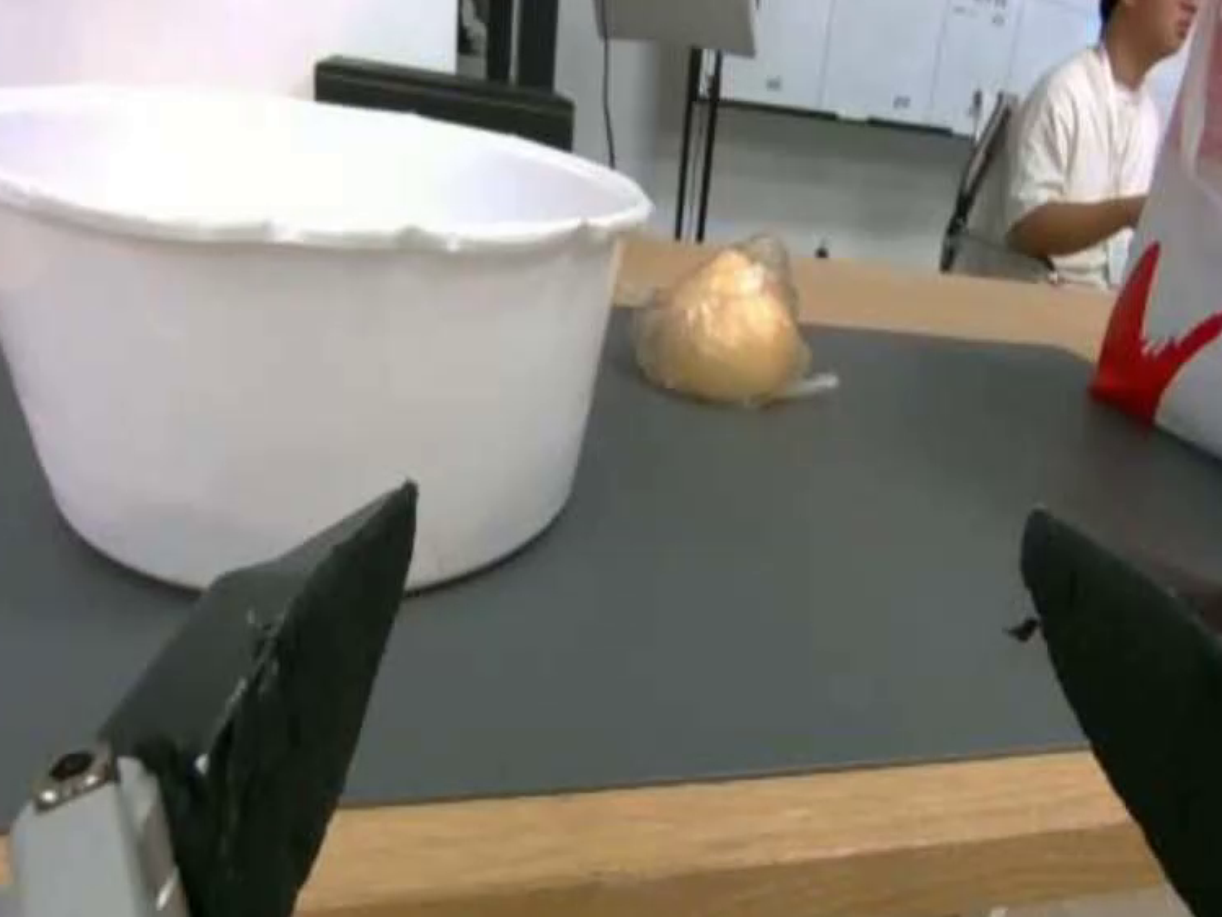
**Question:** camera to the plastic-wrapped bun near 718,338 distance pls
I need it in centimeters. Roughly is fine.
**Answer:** 42

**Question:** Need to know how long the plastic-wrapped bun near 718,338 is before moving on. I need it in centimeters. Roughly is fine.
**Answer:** 9

